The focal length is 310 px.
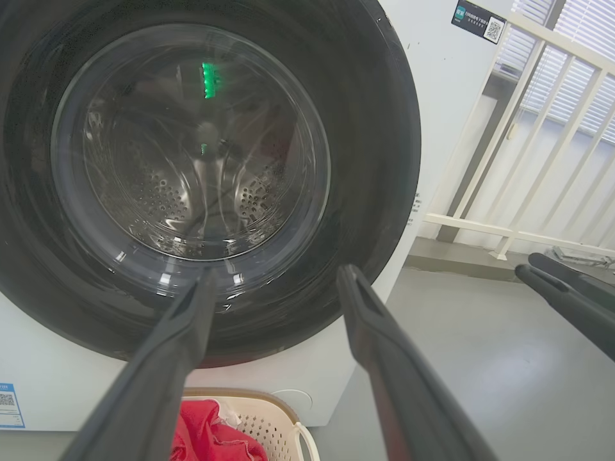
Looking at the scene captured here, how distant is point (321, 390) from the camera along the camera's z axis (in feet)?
1.658

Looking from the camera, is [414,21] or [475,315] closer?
[414,21]

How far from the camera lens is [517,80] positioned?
1.504 m

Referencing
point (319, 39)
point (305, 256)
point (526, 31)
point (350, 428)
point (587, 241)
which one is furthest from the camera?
point (587, 241)

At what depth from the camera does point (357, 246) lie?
0.413 meters

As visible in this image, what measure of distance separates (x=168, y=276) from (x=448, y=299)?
1.313 meters

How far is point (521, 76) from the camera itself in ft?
4.899

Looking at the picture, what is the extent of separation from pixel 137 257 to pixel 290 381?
0.306 meters

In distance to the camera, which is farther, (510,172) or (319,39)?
(510,172)

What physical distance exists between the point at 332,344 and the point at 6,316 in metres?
0.441

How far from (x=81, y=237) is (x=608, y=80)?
7.249ft

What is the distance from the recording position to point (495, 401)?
95.1 cm

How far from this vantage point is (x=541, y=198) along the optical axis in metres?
1.769

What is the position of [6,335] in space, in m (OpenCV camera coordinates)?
(-0.394, 0.137, 0.355)

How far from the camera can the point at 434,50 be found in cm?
36.1

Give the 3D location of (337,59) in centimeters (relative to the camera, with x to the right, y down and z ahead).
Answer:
(3.0, -17.1, 32.2)

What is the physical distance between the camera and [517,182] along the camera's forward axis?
1.708 meters
